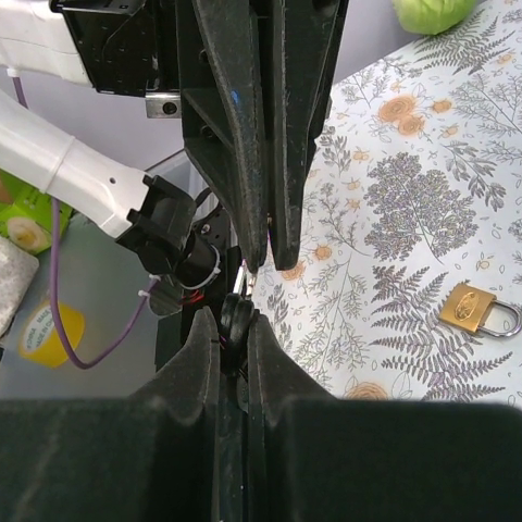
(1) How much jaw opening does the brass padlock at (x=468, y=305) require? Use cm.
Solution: About 3.4 cm.
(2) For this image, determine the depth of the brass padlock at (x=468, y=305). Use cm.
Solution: About 34.7 cm.
